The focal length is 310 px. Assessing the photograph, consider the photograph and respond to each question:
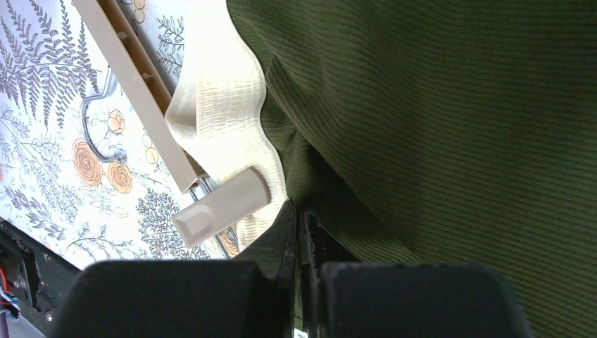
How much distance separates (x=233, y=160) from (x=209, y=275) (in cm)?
11.9

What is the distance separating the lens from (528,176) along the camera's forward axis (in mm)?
104

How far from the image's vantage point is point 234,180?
14.7cm

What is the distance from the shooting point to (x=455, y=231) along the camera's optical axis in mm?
115

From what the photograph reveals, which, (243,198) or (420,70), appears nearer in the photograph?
(420,70)

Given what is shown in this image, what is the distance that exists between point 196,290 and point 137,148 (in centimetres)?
20.2

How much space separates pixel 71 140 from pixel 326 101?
228mm

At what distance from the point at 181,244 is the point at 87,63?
0.14m

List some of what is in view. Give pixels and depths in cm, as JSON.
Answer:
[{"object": "olive cloth", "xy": [422, 105], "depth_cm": 11.3}]

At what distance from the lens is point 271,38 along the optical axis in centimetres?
11.8

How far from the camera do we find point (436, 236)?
118mm

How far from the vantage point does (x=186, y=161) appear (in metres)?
0.17

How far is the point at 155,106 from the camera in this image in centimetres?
17.1

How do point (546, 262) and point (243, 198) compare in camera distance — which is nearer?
point (546, 262)

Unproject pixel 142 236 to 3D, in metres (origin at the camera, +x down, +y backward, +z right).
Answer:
(0.048, -0.227, -0.119)

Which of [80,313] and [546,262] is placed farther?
[546,262]

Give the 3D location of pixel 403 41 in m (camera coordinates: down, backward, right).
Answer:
(-0.048, -0.111, 0.037)

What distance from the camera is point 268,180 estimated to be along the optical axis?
0.483 ft
